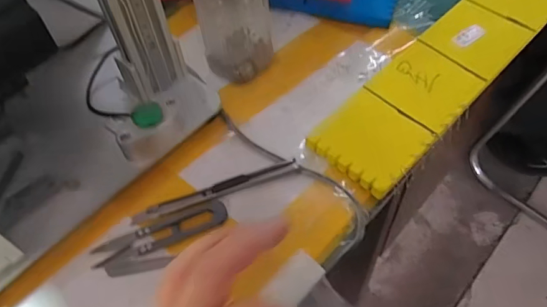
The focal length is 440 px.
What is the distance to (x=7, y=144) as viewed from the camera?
0.375m

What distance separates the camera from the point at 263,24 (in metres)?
0.400

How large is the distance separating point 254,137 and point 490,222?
88.4cm

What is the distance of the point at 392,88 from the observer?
39.5 cm

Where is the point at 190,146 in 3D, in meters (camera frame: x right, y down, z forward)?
(-0.071, -0.006, 0.384)

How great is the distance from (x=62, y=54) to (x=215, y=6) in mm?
171

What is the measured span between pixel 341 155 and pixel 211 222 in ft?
0.374

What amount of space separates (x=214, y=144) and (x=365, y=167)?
0.130 m

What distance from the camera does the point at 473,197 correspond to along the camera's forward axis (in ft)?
3.581

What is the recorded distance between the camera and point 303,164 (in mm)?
364

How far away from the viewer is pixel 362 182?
34.2cm

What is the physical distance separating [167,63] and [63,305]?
0.670ft

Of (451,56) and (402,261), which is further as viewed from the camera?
(402,261)

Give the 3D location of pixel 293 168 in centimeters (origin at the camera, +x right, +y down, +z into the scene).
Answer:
(1.7, 1.2, 36.3)

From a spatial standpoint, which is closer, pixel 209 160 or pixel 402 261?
pixel 209 160

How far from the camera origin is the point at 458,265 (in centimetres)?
102.2

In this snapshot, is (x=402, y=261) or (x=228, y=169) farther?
(x=402, y=261)

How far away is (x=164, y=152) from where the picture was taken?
0.367 m

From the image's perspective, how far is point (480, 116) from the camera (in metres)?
1.059

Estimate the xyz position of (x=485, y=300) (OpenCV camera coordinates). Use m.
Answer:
(0.465, 0.323, 0.975)

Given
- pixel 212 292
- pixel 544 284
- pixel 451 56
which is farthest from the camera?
pixel 544 284

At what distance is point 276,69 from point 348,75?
0.071m

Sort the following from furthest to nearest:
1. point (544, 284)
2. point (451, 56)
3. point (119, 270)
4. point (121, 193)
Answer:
point (544, 284) → point (451, 56) → point (121, 193) → point (119, 270)
